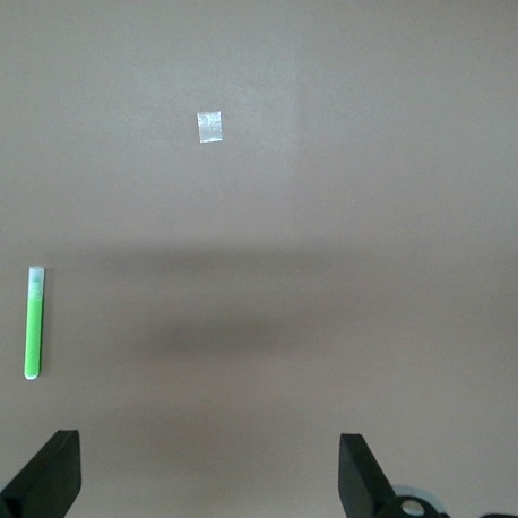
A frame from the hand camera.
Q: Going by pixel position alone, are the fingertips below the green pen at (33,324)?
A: Yes.
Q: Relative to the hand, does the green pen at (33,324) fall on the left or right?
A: Easy: left.
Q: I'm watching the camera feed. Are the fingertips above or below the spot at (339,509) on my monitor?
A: In the picture, the fingertips are above the spot at (339,509).
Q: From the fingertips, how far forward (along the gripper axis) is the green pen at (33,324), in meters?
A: Still 0.328 meters.
